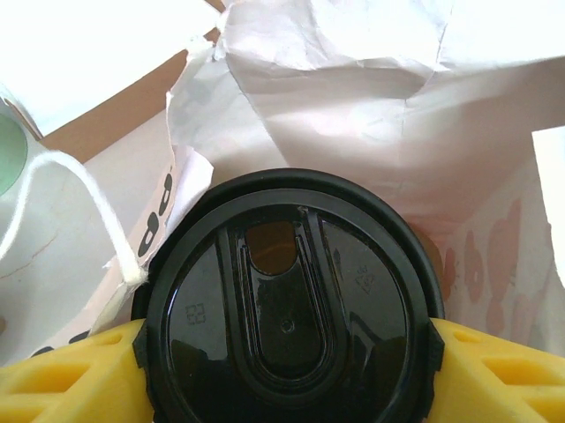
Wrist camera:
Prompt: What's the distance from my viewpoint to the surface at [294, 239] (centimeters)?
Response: Roughly 9.1 centimeters from the viewpoint.

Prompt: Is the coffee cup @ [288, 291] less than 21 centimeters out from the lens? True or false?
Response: true

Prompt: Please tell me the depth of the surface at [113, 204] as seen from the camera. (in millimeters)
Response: 331 millimeters.

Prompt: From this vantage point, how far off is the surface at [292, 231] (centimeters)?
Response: I'd say 9.1 centimeters.

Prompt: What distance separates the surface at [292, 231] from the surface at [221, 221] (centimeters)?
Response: 1.9 centimeters or so.

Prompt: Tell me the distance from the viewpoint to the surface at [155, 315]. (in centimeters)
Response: Roughly 8.5 centimeters from the viewpoint.

